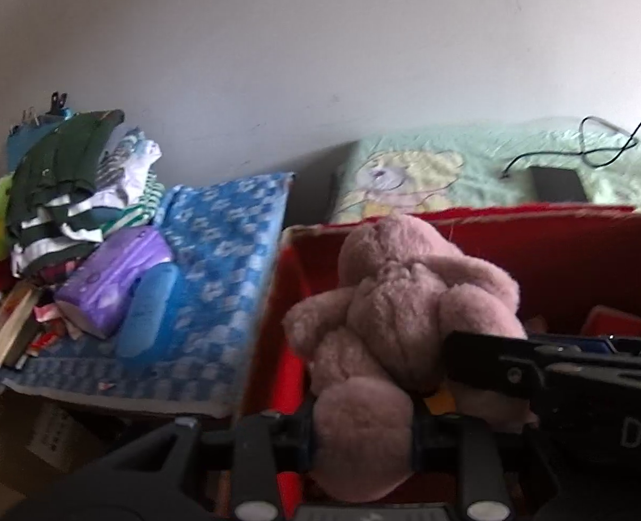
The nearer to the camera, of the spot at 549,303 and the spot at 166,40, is the spot at 549,303.
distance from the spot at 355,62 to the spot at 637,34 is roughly 471 millimeters
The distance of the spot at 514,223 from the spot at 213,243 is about 405 millimeters.
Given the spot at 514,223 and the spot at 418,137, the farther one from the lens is the spot at 418,137.
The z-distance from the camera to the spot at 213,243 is 527 millimeters.
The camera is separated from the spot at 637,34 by 398 millimeters.
